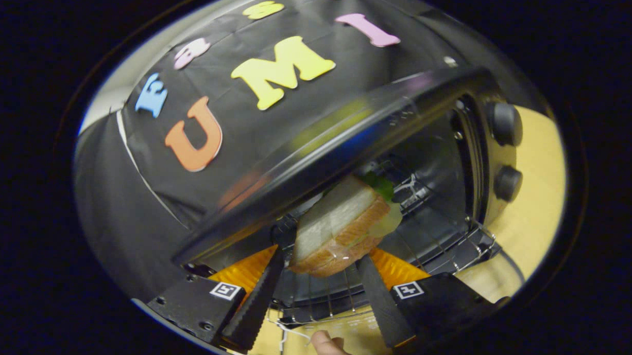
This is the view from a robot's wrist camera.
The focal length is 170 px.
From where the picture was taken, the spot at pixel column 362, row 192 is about 5.3 in away.
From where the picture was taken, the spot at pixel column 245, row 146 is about 23.1 in away.
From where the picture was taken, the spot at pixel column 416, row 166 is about 6.0 in away.
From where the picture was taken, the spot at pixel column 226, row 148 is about 23.1 in away.
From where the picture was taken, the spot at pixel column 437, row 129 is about 3.2 in away.
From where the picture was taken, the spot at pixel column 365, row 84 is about 20.1 in away.
